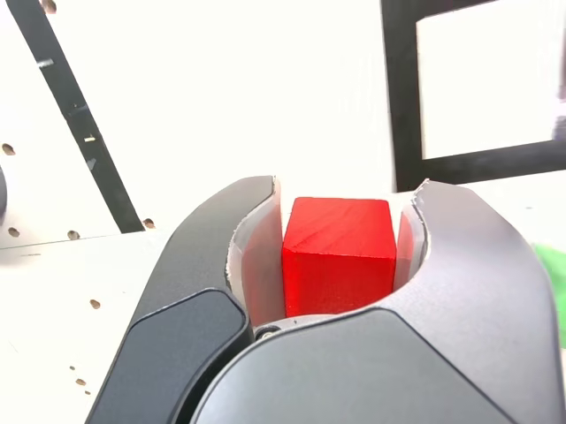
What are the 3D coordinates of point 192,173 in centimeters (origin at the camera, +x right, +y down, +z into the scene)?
(-5.6, -2.5, 21.9)

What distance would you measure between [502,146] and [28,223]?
12.66 inches

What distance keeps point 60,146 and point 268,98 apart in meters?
0.142

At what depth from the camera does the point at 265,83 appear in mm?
187

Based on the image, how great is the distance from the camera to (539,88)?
16.9cm

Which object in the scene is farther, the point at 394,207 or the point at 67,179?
the point at 67,179

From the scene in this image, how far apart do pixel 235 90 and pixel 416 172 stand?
11.3 cm

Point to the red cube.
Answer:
(338, 254)

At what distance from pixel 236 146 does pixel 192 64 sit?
51mm

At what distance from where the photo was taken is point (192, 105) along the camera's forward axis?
0.198 metres

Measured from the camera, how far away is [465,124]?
0.182 m

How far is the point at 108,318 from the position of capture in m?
0.295

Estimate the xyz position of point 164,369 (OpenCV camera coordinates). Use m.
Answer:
(-0.020, 0.028, 0.061)

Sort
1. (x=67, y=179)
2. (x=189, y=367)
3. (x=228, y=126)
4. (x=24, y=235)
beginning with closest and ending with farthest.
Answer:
(x=189, y=367) → (x=228, y=126) → (x=67, y=179) → (x=24, y=235)

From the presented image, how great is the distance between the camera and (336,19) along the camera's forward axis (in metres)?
0.168

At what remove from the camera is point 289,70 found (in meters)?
0.182

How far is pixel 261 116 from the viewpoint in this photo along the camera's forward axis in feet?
0.642

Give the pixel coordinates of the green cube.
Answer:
(555, 283)

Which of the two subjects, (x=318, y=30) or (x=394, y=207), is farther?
(x=394, y=207)
